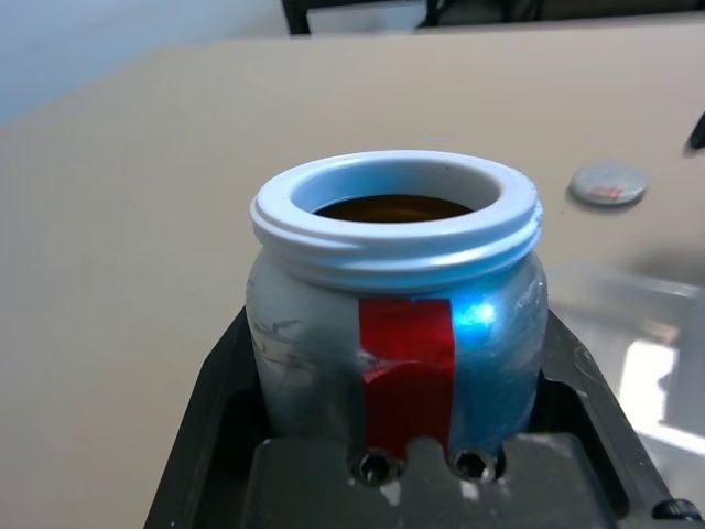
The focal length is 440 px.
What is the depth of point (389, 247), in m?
0.07
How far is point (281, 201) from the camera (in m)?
0.08
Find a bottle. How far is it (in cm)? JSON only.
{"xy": [398, 298], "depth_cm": 7.0}
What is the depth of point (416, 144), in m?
0.43
